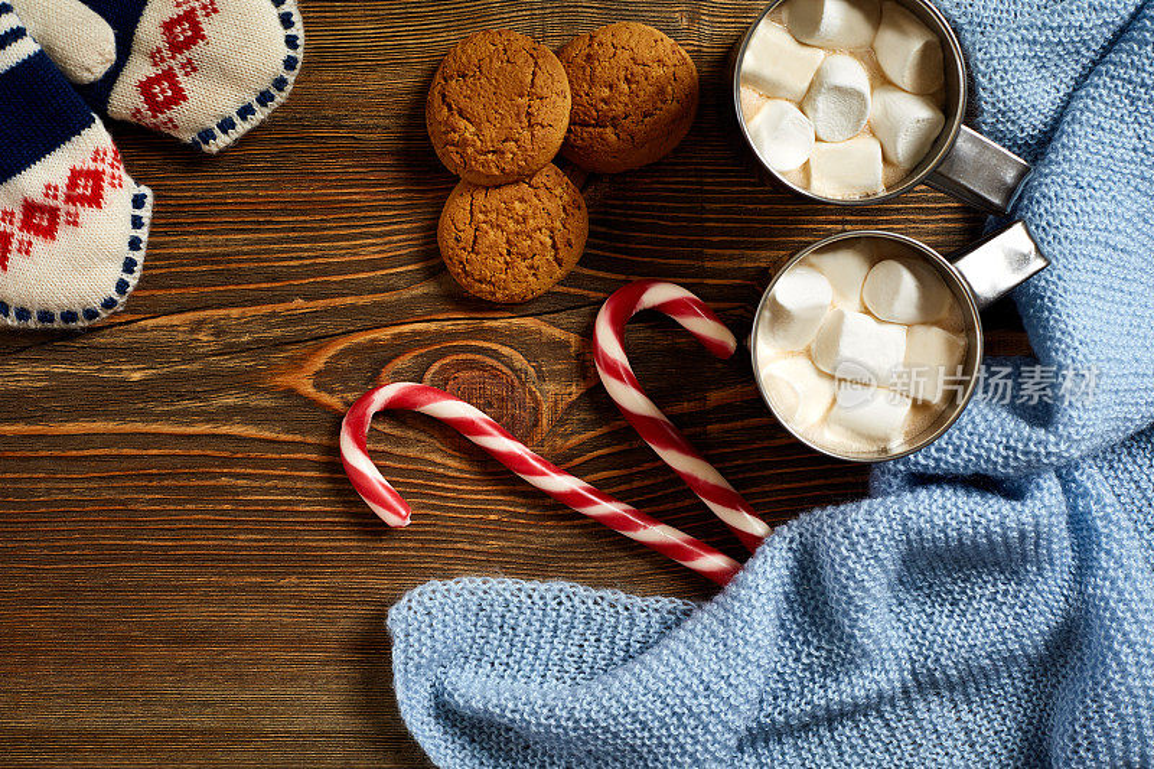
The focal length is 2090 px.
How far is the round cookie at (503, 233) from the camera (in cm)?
78.3
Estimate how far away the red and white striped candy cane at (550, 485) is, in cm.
79.2
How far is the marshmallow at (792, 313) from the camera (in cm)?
75.1
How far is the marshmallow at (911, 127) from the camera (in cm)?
75.0
